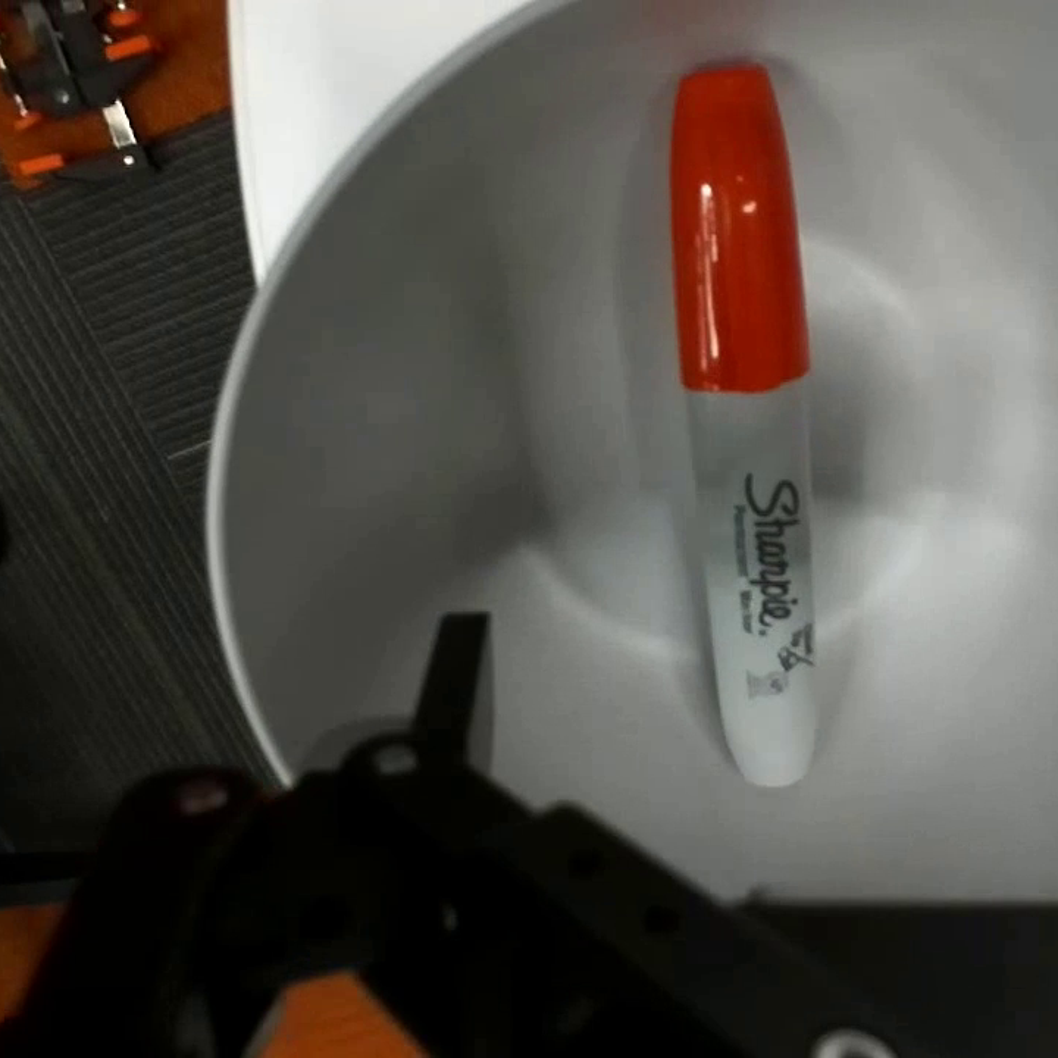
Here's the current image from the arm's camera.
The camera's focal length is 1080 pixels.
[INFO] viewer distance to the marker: 17.2 cm
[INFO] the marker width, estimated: 2.0 cm
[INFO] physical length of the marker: 13.4 cm
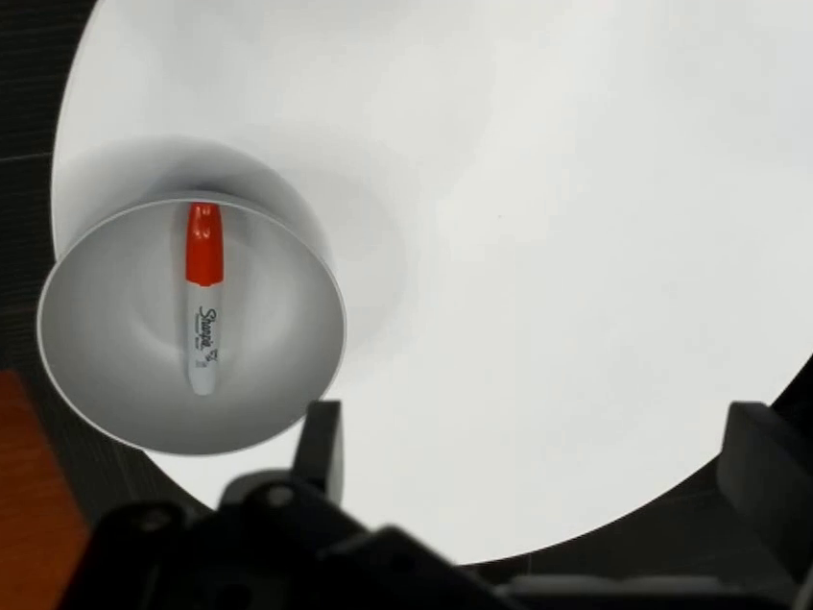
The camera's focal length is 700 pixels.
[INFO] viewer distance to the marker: 41.7 cm
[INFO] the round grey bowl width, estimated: 16.4 cm
